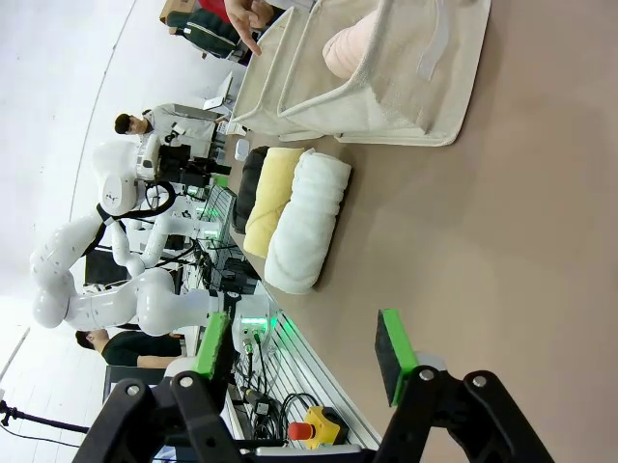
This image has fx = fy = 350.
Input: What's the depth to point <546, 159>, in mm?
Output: It's about 237mm away.
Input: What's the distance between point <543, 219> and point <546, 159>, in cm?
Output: My estimate is 5.1cm.
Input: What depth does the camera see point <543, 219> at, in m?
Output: It's 0.233m away.
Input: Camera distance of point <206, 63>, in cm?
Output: Estimated at 360.3cm.
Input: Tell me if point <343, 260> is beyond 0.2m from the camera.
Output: Yes
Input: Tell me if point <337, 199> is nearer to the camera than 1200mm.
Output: Yes
